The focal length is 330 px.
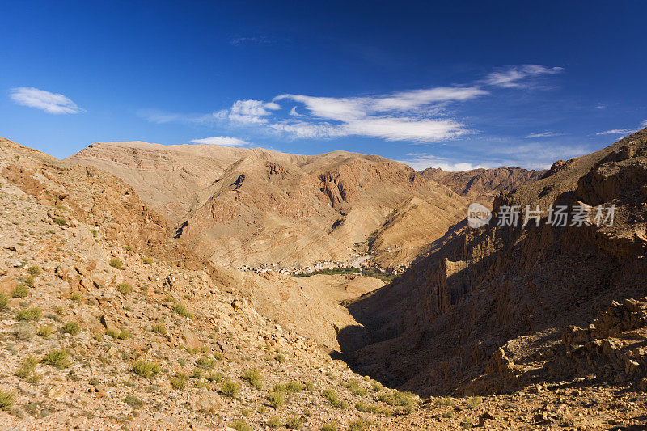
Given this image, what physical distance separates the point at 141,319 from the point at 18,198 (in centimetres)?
869

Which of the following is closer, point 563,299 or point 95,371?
point 95,371

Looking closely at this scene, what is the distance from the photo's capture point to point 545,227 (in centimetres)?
3130

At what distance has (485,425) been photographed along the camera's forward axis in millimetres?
10008

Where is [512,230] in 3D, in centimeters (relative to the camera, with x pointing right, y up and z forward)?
(2415, -186, 4188)

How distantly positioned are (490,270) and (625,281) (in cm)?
1946

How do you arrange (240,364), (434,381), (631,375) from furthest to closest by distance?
(434,381) > (240,364) > (631,375)

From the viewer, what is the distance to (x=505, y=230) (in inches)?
1730

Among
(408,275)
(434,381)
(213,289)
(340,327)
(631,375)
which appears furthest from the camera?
(408,275)

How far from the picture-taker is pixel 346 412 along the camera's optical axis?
1294 centimetres

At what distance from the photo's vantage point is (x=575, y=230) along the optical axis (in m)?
26.3

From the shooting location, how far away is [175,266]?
65.1 ft

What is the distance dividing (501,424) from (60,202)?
21.5 meters

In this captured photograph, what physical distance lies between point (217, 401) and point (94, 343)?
4579 millimetres

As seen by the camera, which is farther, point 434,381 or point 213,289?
point 434,381

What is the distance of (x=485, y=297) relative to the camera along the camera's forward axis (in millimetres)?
32031

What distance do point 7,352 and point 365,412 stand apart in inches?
474

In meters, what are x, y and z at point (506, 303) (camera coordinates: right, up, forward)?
(15.16, -7.29, 27.09)

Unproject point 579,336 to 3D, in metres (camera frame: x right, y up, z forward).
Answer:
(11.88, -5.63, 15.20)

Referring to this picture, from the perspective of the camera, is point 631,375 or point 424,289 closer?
point 631,375

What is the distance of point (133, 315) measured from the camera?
44.9 ft

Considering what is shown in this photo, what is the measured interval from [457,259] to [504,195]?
12310 mm

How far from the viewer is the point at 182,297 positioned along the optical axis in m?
17.5
